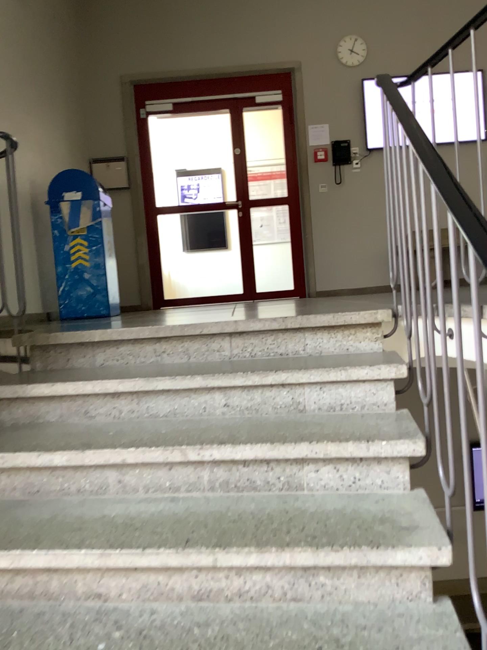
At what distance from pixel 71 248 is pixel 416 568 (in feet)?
10.7

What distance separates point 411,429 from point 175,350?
1.04 m

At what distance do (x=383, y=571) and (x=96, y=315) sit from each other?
303 centimetres

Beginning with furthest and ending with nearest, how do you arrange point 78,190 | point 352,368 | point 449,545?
point 78,190, point 352,368, point 449,545

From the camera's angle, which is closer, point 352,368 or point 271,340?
point 352,368

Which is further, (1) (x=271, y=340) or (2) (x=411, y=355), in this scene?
(1) (x=271, y=340)

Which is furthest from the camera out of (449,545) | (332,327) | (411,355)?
(332,327)

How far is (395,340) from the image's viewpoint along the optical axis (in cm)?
208

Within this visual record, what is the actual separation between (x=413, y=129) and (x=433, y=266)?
1.45ft

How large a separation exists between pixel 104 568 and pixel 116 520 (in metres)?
0.12

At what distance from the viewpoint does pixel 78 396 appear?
205 centimetres

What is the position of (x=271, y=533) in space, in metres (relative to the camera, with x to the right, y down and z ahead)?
(0.07, 0.55, 1.38)

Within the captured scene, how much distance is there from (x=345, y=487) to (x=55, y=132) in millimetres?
4102

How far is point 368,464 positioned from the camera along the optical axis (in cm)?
160

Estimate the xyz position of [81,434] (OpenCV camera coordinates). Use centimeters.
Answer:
(-56, 40, 186)

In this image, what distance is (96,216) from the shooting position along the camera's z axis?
3934mm

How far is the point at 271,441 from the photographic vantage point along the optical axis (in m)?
1.67

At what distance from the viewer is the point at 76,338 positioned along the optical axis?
98.1 inches

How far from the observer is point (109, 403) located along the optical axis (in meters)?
2.01

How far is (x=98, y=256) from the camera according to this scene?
3.94 metres

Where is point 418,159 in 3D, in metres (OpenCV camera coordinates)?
(0.45, -0.41, 1.38)

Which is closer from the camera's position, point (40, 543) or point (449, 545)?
point (449, 545)

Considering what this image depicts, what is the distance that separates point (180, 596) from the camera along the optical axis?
1.35 metres
